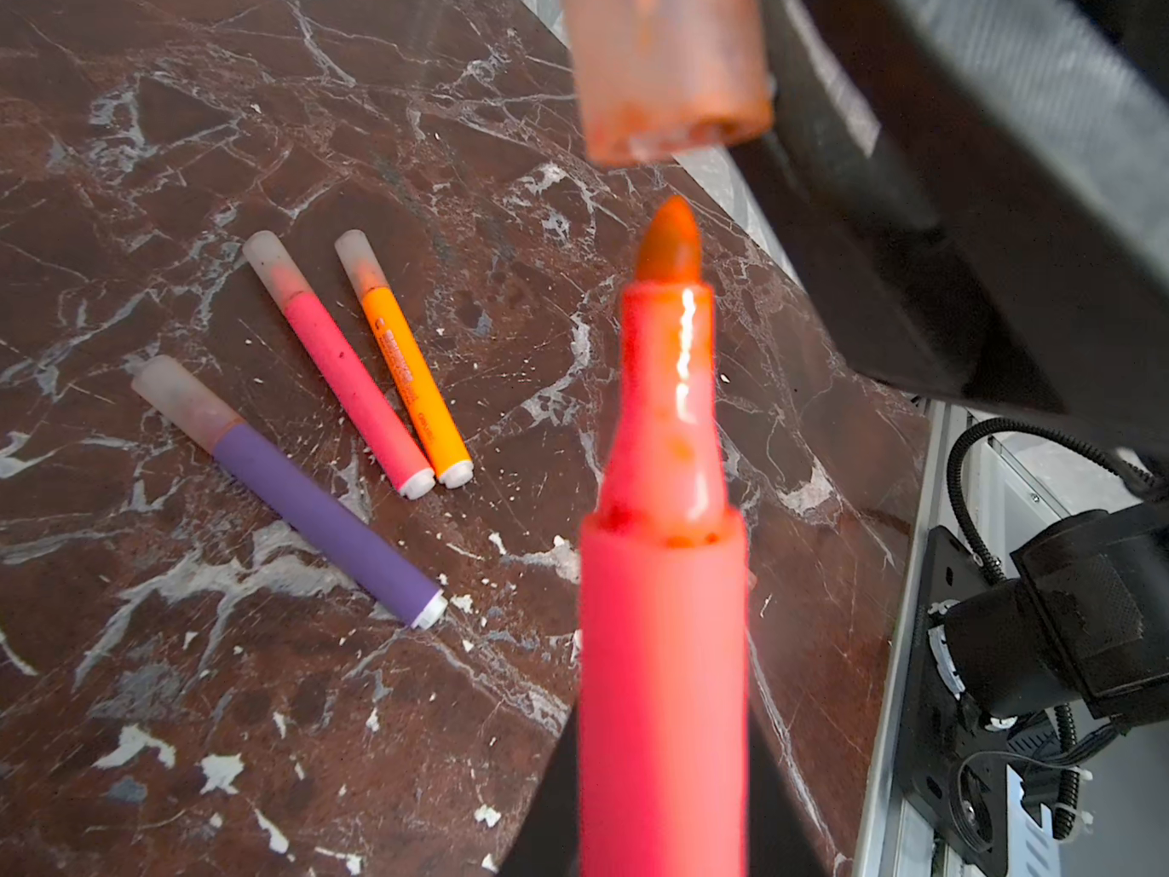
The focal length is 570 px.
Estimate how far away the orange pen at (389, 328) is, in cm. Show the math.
True size ≈ 13.4 cm
Endpoints: (346, 232), (461, 484)
Size in pixels = √((461 - 346)² + (484 - 232)²) = 277 px
Distance = focal length × true size / size in pixels = 570 × 13.4 / 277 = 27.6 cm
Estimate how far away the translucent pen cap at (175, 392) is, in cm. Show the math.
True size ≈ 3.6 cm
Endpoints: (144, 365), (224, 435)
Size in pixels = √((224 - 144)² + (435 - 365)²) = 106 px
Distance = focal length × true size / size in pixels = 570 × 3.6 / 106 = 19.4 cm
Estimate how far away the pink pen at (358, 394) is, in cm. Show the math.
True size ≈ 13.4 cm
Endpoints: (253, 235), (424, 493)
Size in pixels = √((424 - 253)² + (493 - 235)²) = 310 px
Distance = focal length × true size / size in pixels = 570 × 13.4 / 310 = 24.6 cm
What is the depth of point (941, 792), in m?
0.067
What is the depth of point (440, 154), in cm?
37.8
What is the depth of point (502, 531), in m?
0.255
